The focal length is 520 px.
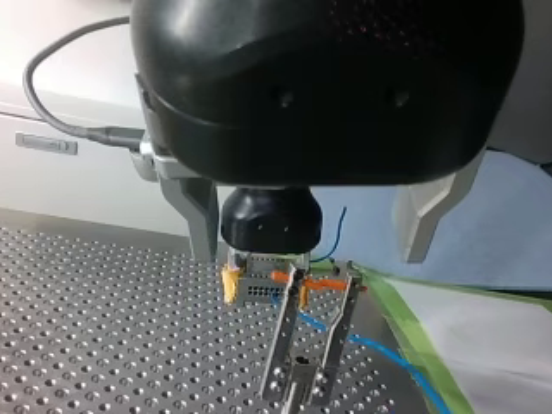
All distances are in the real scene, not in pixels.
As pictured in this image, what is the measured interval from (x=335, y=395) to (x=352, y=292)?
0.762 ft

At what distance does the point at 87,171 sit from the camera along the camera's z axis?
108.9cm

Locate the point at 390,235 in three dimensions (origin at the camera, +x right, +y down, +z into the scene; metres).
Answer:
(0.186, 0.046, 0.853)

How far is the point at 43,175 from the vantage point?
107.8 cm

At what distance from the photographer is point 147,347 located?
0.432 m

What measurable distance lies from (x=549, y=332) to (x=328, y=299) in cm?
31.1

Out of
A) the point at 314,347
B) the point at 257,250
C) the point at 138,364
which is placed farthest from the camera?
the point at 314,347

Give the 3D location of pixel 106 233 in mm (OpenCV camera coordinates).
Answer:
(-208, 33, 638)

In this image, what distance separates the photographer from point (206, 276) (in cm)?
58.1

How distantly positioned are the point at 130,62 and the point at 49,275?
88.5cm

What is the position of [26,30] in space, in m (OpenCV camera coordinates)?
(-0.578, -0.410, 1.227)

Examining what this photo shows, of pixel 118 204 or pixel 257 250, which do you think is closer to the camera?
pixel 257 250

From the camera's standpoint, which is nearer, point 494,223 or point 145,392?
point 145,392

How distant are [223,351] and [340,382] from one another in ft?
0.338

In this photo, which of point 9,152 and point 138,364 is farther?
point 9,152

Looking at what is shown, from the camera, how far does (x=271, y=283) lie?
38.1 centimetres

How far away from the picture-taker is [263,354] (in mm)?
453

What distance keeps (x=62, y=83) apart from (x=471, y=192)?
3.158 feet

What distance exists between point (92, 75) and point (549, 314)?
1092 millimetres

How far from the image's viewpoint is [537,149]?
3.798ft

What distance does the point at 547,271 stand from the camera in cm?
81.5

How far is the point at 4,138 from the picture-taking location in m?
1.047

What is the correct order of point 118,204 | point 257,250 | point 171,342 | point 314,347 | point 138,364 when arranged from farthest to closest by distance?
point 118,204 > point 314,347 > point 171,342 > point 138,364 > point 257,250
